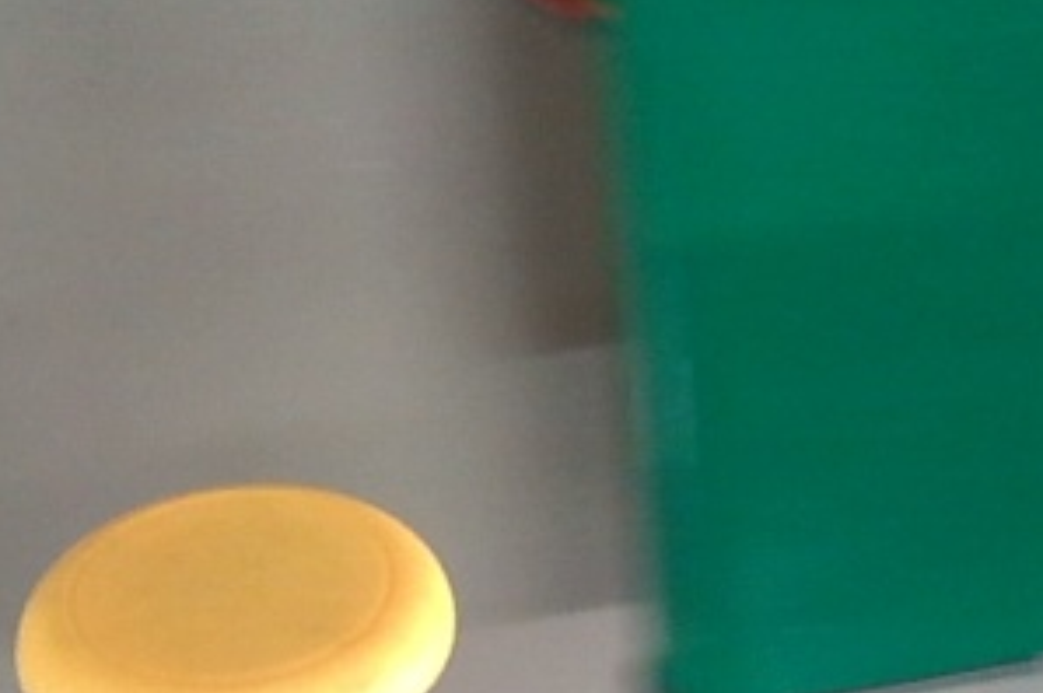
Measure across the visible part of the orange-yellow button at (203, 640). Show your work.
Physical size ~ 3.8 cm
Endpoints: (19, 640), (453, 640)
Apparent size = 453 - 19 = 434 px
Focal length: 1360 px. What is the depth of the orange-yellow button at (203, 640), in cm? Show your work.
Distance = focal length * physical size / apparent size = 1360 * 3.8 / 434 = 11.9 cm
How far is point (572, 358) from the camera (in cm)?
30.4
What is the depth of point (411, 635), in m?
0.116
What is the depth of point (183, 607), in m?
0.117
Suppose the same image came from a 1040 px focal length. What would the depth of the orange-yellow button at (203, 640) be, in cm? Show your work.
Distance = focal length * physical size / apparent size = 1040 * 3.8 / 434 = 9.1 cm
